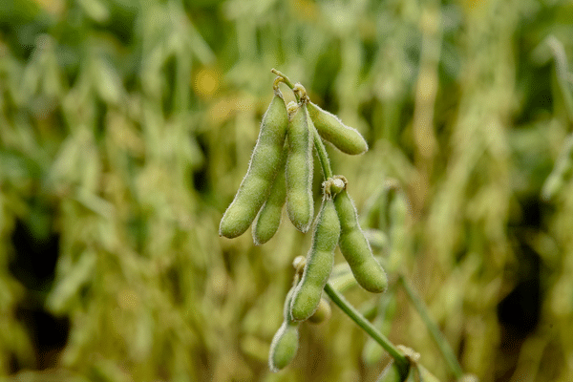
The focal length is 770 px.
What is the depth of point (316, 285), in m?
0.234
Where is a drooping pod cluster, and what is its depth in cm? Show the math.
Position in the image: (293, 190)
Edge pixels: (279, 73), (293, 356)
Span in pixels = sqrt((293 - 279)^2 + (356 - 73)^2) = 283 px
True span: about 8.9 cm
Depth = focal length * true span / span in pixels = 770 * 8.9 / 283 = 24.2 cm
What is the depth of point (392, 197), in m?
0.332
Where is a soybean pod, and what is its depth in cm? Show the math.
Position in the image: (259, 171)
Edge pixels: (230, 238), (282, 95)
Span in pixels = sqrt((282 - 230)^2 + (238 - 95)^2) = 152 px
True span: about 4.7 cm
Depth = focal length * true span / span in pixels = 770 * 4.7 / 152 = 23.8 cm
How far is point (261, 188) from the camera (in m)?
0.239
